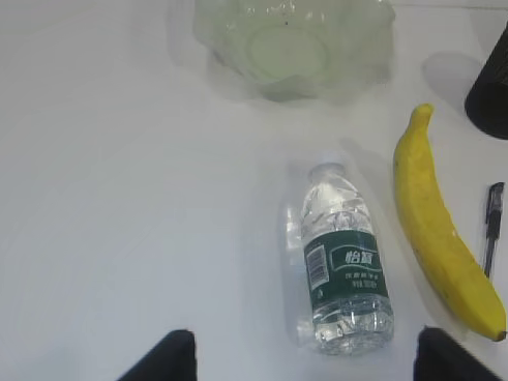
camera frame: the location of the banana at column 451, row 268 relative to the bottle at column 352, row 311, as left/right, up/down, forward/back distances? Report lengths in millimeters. right 85, then up 26, then forward 52
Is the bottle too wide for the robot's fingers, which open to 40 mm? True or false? true
